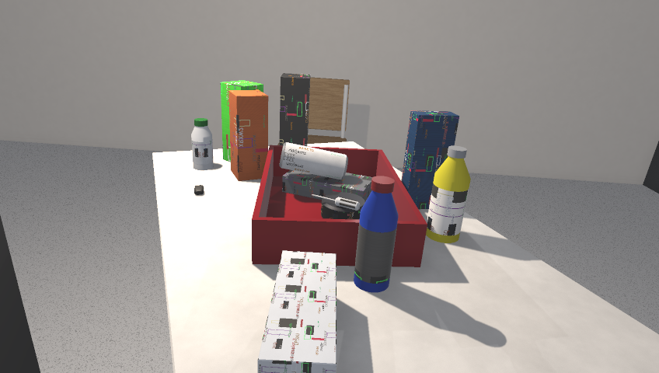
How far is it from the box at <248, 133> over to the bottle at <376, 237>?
roughly 46.5 cm
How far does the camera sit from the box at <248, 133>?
roughly 90.9 cm
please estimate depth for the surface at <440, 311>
roughly 55.7 cm
